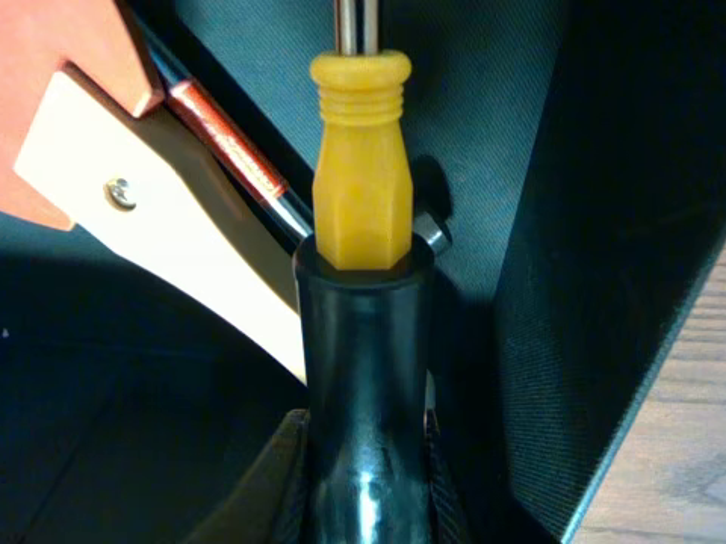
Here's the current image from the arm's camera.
Who's farther from the camera here, the spot at pixel column 685, row 407 or the spot at pixel column 484, row 446?
[1] the spot at pixel column 685, row 407
[2] the spot at pixel column 484, row 446
[1] the spot at pixel column 685, row 407

What's the camera's distance to the spot at pixel column 661, row 321?
[1] 68 mm
[2] 179 mm
[3] 111 mm
[1] 68 mm

Along the optical axis, what's the offset from the spot at pixel column 325, row 505 to the spot at pixel column 274, row 286?
[1] 62 mm
[2] 38 mm
[2] 38 mm

What's the distance to the spot at pixel column 457, row 228 from the camera position?
[1] 70 mm
[2] 145 mm
[2] 145 mm

From the spot at pixel column 661, row 321, how far is the spot at pixel column 484, row 446?
[1] 148 mm
[2] 27 mm
[3] 84 mm
[4] 48 mm
[3] 84 mm

Find the depth of the spot at pixel column 61, row 352.
[1] 165 mm
[2] 325 mm
[1] 165 mm

Based on this photo, what's the distance between the spot at pixel column 457, row 228 and the spot at pixel column 325, row 505?
[1] 44 mm
[2] 62 mm
[3] 87 mm
[4] 123 mm
[3] 87 mm

